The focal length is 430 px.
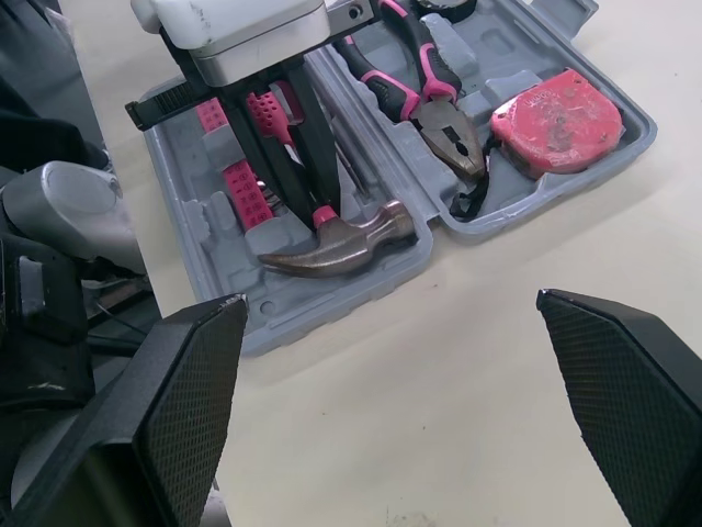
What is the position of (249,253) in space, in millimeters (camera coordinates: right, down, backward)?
(-57, -4, -232)

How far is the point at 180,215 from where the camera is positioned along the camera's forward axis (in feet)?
0.788

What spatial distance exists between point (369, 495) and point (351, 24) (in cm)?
19.8

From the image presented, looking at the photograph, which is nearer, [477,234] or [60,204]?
[477,234]

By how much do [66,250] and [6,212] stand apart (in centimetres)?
5.3

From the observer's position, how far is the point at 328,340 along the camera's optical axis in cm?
21.7

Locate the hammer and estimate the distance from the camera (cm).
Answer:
[341,245], 21.9 cm

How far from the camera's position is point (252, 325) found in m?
0.217

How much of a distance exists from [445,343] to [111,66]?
32.9 cm

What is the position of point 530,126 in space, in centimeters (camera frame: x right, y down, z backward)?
(9.2, -7.1, -22.9)

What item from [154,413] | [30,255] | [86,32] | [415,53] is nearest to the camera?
[154,413]

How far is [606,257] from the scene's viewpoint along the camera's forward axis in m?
0.214

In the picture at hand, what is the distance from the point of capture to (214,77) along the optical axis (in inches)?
5.15

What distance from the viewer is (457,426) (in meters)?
0.191

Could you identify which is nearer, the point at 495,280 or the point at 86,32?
the point at 495,280

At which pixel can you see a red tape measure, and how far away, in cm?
(554, 122), 22.7 cm

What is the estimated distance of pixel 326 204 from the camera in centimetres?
21.5

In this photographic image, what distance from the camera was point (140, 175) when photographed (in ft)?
0.926

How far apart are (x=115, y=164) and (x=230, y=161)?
3.92 inches
